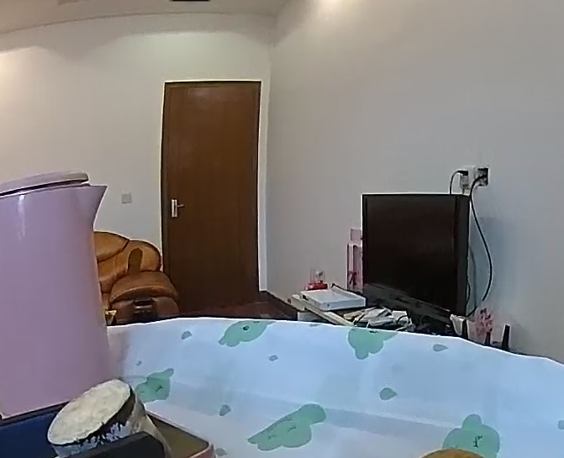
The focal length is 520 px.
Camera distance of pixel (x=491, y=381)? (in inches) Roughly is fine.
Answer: 14 in
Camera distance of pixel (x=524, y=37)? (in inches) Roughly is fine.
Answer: 64 in
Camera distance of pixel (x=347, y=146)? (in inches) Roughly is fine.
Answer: 117 in
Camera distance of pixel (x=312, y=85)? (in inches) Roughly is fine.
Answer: 141 in
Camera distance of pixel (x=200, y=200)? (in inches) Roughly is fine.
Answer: 179 in
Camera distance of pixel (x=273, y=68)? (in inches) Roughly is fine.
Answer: 180 in
